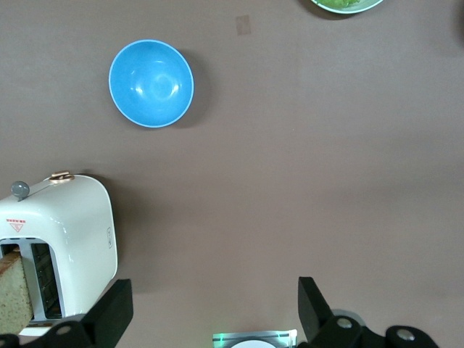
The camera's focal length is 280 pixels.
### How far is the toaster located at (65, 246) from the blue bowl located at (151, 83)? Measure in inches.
They're about 11.7in apart.

